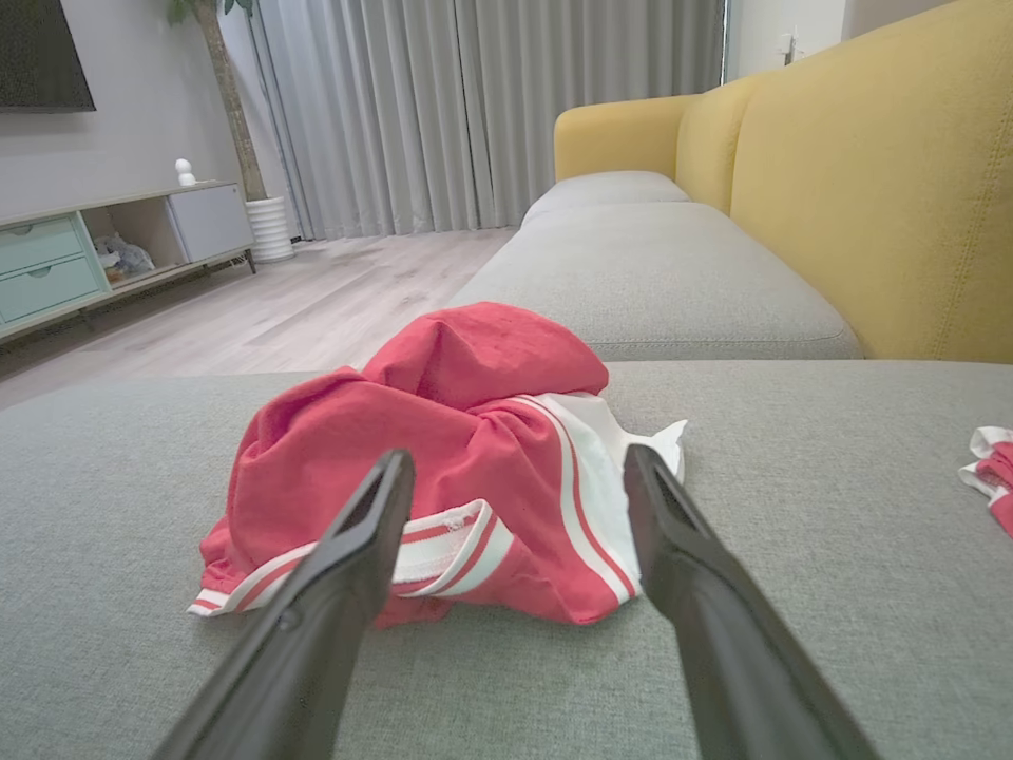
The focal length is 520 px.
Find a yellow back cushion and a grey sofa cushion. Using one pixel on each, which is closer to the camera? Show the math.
Yellow back cushion: pixel (958, 175), depth ≈ 48.2 cm
Grey sofa cushion: pixel (644, 272), depth ≈ 75.1 cm
Depths: 48.2 < 75.1
Answer: yellow back cushion
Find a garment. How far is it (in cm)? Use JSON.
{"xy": [475, 388], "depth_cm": 23.7}
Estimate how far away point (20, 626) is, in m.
0.241
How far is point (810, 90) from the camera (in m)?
0.873
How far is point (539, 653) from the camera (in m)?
0.204
